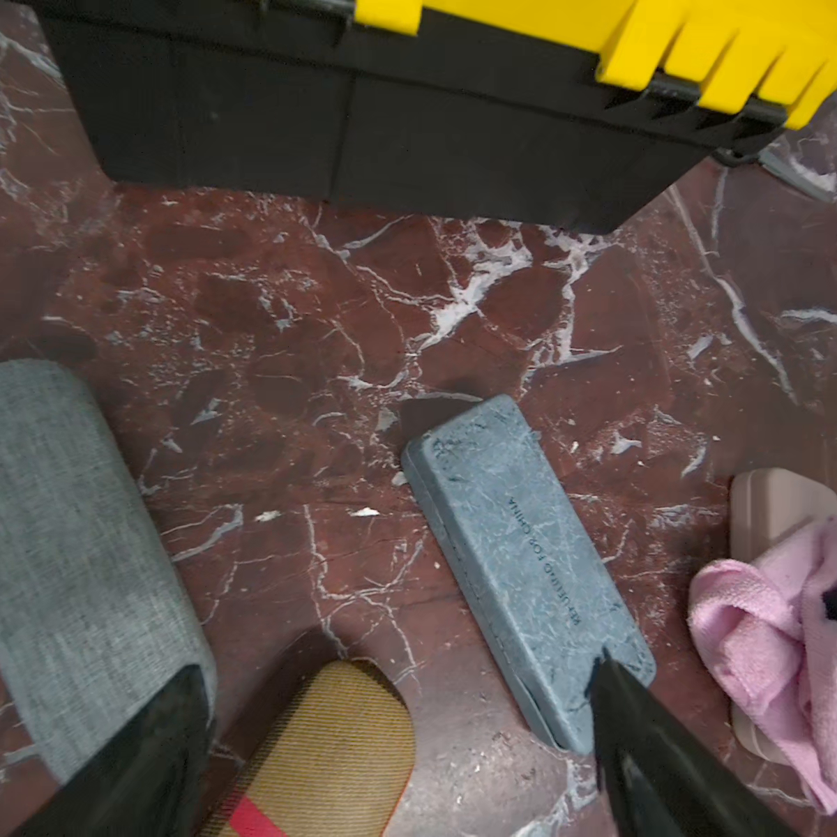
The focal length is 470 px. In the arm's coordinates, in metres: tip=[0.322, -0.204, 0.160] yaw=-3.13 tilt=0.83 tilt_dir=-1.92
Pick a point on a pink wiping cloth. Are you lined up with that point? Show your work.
Pink wiping cloth: at (830, 695)
Spot straight below the gripper: (292, 615)
Offset right in the image ≈ 0.267 m
Offset up in the image ≈ -0.041 m
Image right, in the arm's axes = (cos(yaw), sin(yaw)) = (cos(-3.13), sin(-3.13)) = (-1.000, -0.012)
Image up, in the arm's axes = (-sin(yaw), cos(yaw)) = (0.012, -1.000)
Move = offset right × image right + offset up × image up = 0.267 × (-1.000, -0.012) + (-0.041) × (0.012, -1.000) = (-0.267, 0.038) m
Target = tip + move = (0.322, -0.204) + (-0.267, 0.038) = (0.055, -0.166) m
Length of the move = √((-0.267)² + 0.038²) = 0.270 m
Lined up (within 0.02 m)? 0.270 ≥ 0.02, so no
